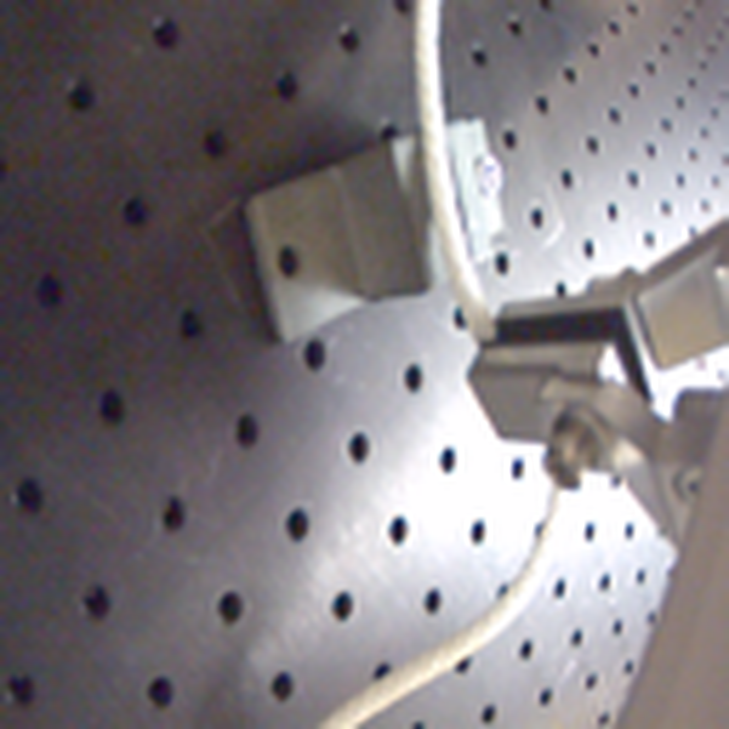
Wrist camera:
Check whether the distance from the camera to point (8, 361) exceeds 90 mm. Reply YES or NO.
YES.
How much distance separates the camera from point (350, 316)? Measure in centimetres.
16.4 cm.
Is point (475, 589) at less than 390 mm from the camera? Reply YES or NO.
YES.
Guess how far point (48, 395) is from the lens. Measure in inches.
4.6 in.
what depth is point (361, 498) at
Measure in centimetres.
16.7 cm.
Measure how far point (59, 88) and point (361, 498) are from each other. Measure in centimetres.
11.2 cm.
